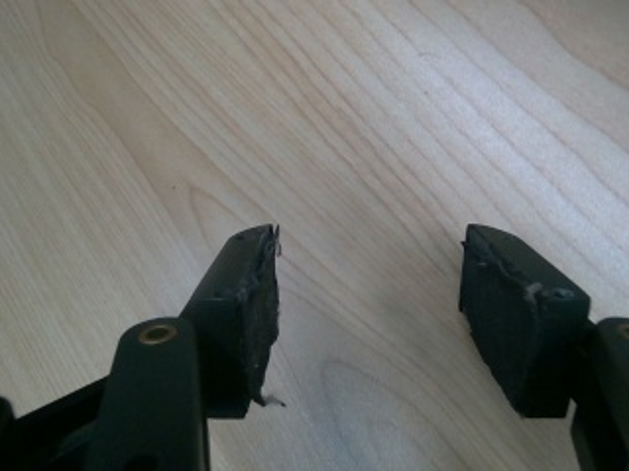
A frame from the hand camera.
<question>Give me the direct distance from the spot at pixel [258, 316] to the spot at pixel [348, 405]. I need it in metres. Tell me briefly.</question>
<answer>Around 0.060 m, point to point.</answer>
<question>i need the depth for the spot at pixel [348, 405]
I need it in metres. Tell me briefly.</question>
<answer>Roughly 0.125 m from the viewpoint.</answer>
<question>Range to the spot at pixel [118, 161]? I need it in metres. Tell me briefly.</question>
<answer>Looks like 0.167 m.</answer>
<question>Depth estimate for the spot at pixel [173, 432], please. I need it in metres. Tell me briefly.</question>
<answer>The spot at pixel [173, 432] sits about 0.051 m away.</answer>
